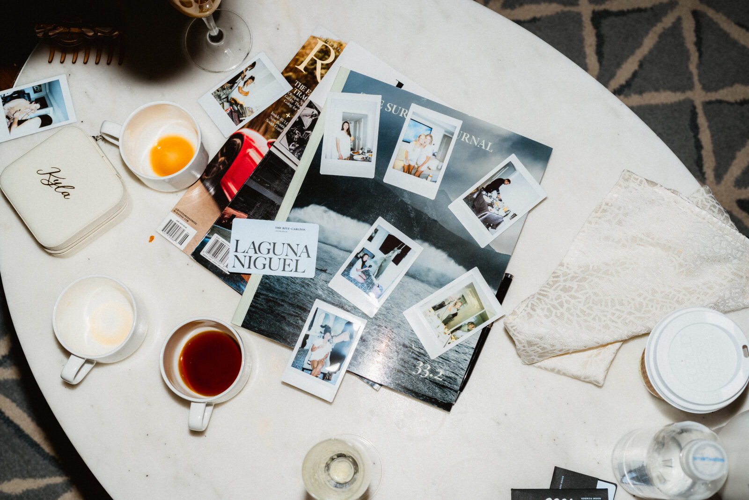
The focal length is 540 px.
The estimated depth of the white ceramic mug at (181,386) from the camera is 51.7 cm.
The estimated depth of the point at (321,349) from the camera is 53.5 cm.
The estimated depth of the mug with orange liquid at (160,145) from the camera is 56.6 cm.
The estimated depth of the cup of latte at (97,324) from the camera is 53.9 cm.
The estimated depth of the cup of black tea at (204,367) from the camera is 53.6 cm.
